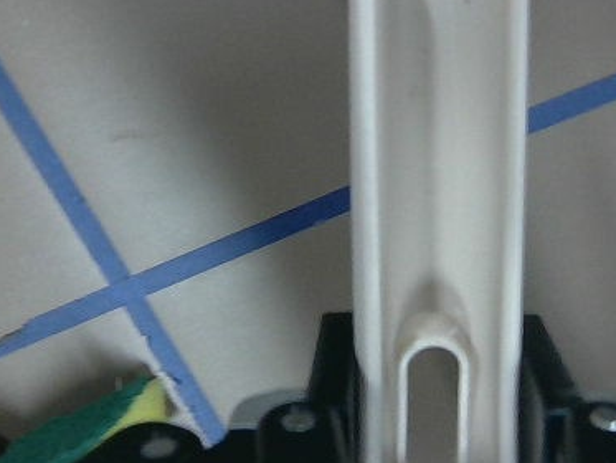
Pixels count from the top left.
Could you estimate how much farther the surface at [28, 450] is from the camera than the surface at [319, 417]? In mm, please. Just the number.
201
Could you estimate how much farther the surface at [98, 93] is from the camera than the surface at [454, 12]? In mm, please. Just the number.
141
Could you estimate how much farther the surface at [99, 57] is from the camera than the surface at [369, 144]? In mm, please. Just the number.
134
Distance between the surface at [98, 93] and the surface at [507, 250] please
In mm, please. Just the number.
185
Checking: how far is the surface at [507, 250] from my camera right now? In mm, please. Just the number.
136
Roughly how far is the surface at [319, 417] from the surface at [99, 57] in the actual scene? In mm, please. Just the number.
194
